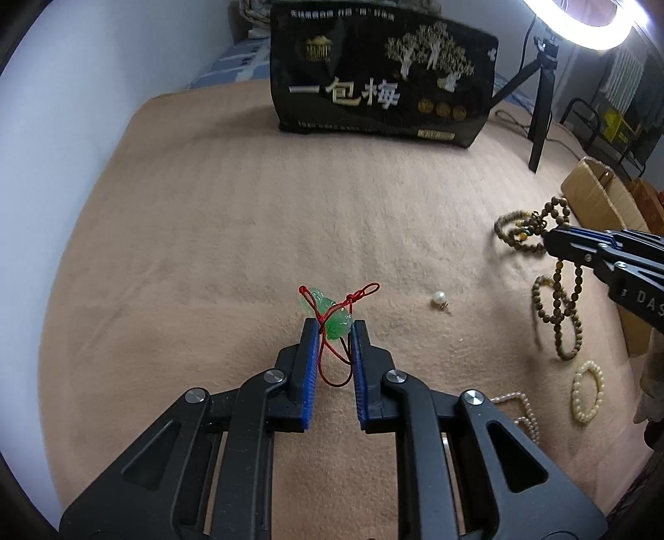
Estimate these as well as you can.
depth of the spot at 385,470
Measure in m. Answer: 0.107 metres.
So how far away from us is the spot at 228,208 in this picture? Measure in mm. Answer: 192 millimetres.
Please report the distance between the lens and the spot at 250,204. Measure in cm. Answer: 19.4 centimetres.
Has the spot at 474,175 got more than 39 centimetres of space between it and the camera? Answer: No.
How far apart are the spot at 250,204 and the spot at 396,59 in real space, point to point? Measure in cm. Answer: 19.9 centimetres.
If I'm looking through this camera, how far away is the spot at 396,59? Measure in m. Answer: 0.185 metres.
